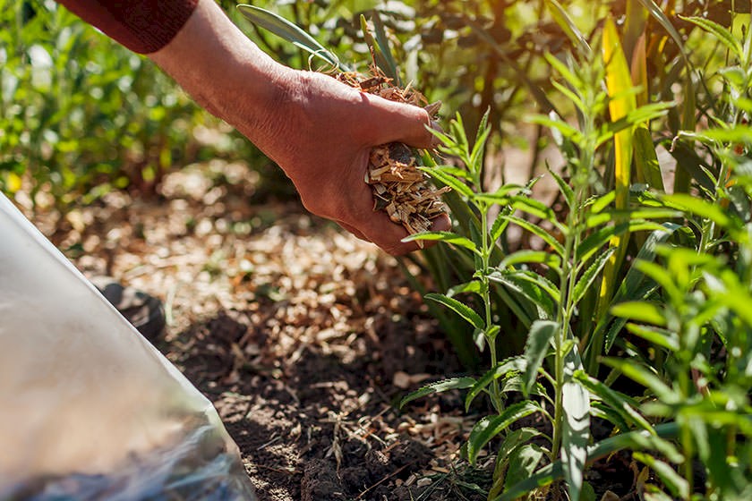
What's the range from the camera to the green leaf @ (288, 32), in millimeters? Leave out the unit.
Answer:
781
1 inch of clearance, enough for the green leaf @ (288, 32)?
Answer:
Yes.
